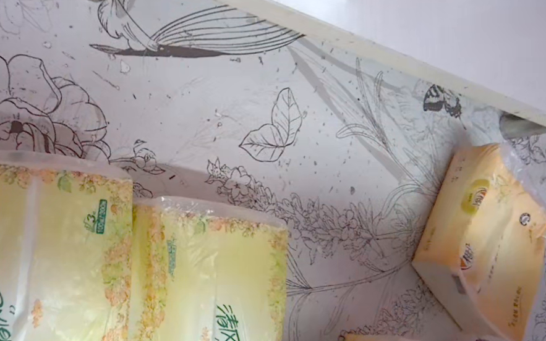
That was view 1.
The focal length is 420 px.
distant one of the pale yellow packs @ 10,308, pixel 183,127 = pixel 183,127
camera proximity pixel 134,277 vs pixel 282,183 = pixel 134,277
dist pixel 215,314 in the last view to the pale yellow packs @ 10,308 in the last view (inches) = 4
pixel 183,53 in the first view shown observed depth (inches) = 11
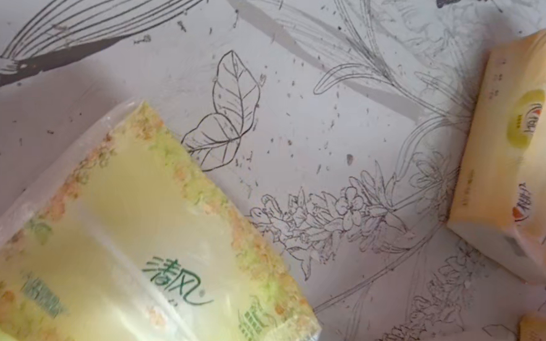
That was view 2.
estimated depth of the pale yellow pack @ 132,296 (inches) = 6
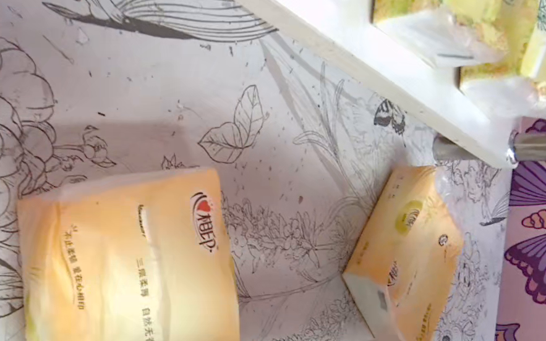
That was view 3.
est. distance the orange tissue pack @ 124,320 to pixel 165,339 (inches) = 1
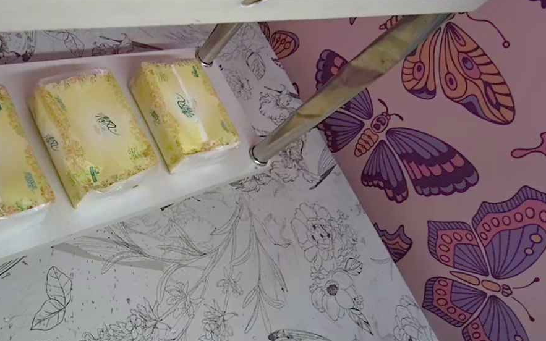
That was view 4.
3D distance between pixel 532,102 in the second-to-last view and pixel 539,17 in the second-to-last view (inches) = 2
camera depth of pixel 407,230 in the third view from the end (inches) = 11
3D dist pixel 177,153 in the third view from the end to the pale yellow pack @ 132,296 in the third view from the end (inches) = 2
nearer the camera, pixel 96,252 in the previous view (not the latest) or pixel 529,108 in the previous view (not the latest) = pixel 96,252 in the previous view (not the latest)
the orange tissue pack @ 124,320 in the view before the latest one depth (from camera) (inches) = 6
